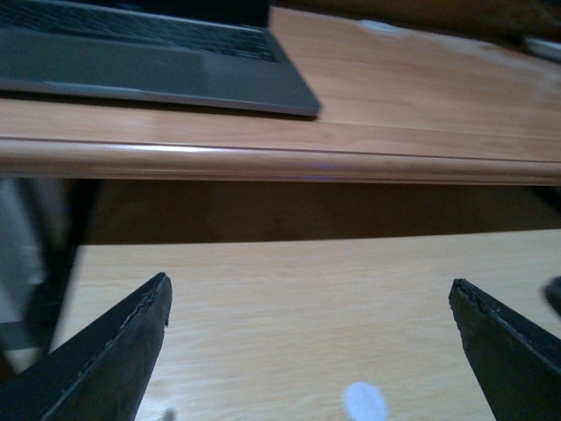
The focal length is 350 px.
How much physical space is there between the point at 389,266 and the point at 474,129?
0.517 ft

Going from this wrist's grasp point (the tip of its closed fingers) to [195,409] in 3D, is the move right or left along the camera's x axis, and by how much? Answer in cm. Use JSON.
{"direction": "left", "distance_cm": 5.1}

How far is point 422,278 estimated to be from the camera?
0.909 feet

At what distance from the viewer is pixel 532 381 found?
73 millimetres

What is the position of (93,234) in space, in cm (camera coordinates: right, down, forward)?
(-13.0, 1.3, 24.1)

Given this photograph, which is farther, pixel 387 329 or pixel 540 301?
pixel 540 301

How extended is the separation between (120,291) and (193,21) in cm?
30.8

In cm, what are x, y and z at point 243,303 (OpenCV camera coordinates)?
(-2.4, 5.6, 22.6)

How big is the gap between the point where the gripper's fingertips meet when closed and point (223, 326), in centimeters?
12.5

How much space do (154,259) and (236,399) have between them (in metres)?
0.106

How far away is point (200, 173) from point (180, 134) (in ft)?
0.094

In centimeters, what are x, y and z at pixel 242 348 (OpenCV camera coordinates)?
(-2.2, 7.7, 20.3)

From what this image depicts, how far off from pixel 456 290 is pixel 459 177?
0.678 ft

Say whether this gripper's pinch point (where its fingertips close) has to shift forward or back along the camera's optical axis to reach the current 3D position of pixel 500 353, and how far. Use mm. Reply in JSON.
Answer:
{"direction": "back", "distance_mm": 20}

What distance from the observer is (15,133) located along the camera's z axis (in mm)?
182

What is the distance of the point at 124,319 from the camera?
77 mm

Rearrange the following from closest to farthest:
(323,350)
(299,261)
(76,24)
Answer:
1. (323,350)
2. (299,261)
3. (76,24)

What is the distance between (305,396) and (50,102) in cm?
22.8

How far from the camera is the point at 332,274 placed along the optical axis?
0.260 m

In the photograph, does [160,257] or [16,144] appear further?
[160,257]

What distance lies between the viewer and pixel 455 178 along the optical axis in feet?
0.909

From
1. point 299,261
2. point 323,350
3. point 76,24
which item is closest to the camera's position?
point 323,350

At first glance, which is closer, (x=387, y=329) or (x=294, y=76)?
(x=387, y=329)

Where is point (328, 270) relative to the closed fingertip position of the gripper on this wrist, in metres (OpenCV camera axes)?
(0.027, 0.020, 0.160)

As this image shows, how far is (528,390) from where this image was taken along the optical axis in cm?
7.4

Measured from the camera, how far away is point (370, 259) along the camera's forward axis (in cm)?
28.1

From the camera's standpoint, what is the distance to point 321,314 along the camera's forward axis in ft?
0.759
